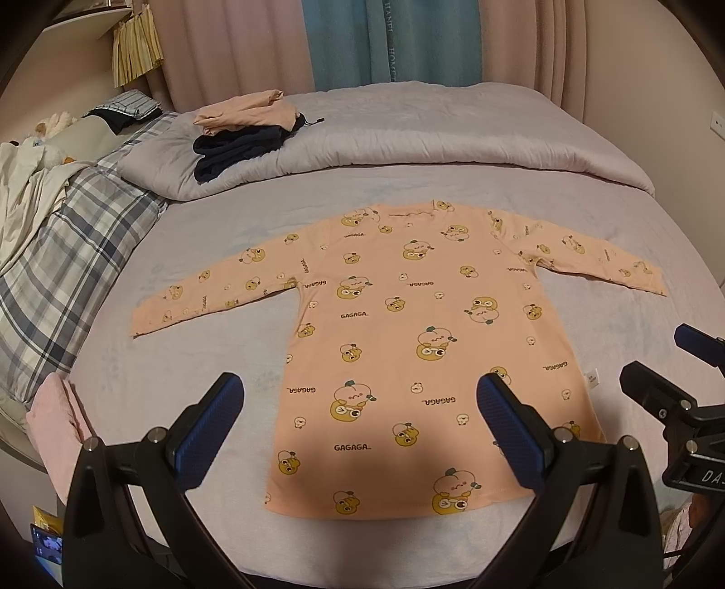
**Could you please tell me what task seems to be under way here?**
Folding clothes

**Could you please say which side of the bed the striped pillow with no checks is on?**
The bedding on the left is checked, not striped.

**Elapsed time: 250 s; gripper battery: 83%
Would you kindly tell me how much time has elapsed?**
250 s

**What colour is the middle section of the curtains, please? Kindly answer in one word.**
Teal

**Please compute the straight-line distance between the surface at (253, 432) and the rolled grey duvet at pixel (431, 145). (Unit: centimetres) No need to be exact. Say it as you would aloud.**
Sixty-two centimetres.

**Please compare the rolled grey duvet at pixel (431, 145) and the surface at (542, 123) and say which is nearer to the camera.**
The rolled grey duvet at pixel (431, 145).

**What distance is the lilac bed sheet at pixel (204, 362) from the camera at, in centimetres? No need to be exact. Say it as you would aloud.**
Thirty-two centimetres.

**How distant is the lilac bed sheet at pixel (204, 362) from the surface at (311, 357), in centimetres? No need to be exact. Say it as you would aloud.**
Fifteen centimetres.

